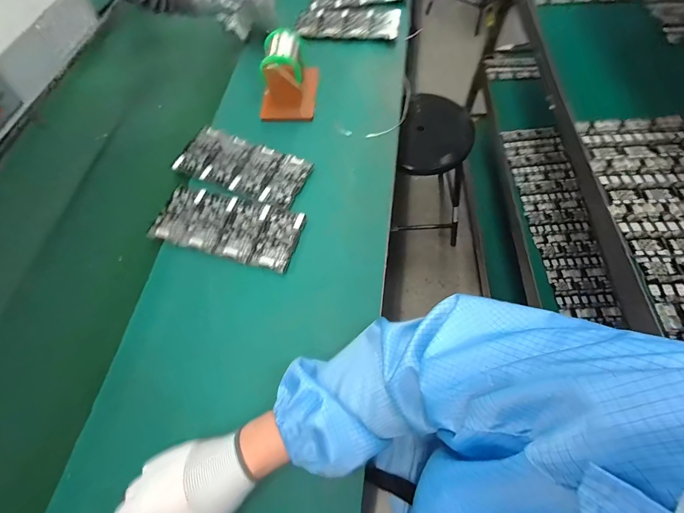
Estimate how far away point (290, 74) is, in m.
0.53
